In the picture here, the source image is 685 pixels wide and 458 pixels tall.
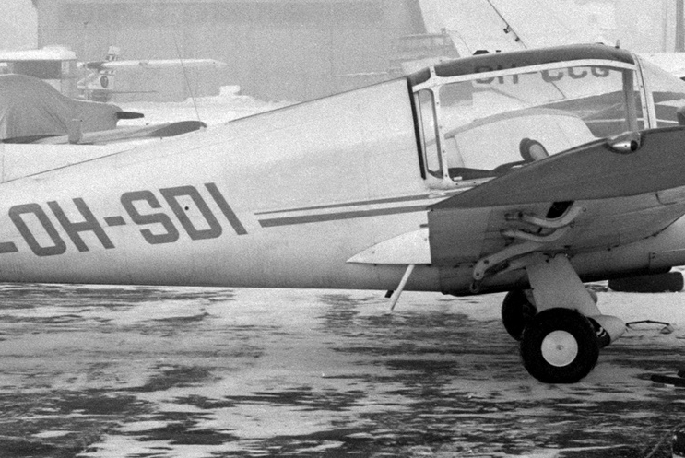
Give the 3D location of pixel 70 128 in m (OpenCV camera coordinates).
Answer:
(-4.83, -1.78, 25.91)

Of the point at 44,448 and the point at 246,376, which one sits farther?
the point at 246,376

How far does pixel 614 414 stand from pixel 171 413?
7.30 ft

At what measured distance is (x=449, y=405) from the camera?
766cm

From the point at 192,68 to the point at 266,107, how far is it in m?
11.8

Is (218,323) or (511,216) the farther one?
(218,323)

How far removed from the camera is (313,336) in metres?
10.3

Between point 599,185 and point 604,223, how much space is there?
72 cm

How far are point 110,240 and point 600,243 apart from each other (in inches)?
113

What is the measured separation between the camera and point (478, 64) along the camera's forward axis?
8434 millimetres

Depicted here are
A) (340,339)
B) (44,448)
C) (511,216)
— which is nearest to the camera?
(44,448)

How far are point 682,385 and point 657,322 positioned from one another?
2707 millimetres

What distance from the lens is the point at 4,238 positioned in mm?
8732

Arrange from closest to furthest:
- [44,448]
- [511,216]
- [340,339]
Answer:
[44,448] → [511,216] → [340,339]

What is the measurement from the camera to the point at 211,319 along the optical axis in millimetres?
11198

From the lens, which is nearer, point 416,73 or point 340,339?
point 416,73

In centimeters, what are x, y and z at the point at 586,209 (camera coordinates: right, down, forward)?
(135, -11, 809)

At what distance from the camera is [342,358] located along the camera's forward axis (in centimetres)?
929

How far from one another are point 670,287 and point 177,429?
17.1 feet

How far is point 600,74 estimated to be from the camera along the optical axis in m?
8.54

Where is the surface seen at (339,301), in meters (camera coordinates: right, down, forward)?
(-0.02, 0.61, 12.30)

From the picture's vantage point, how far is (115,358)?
367 inches

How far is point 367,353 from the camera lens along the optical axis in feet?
31.2
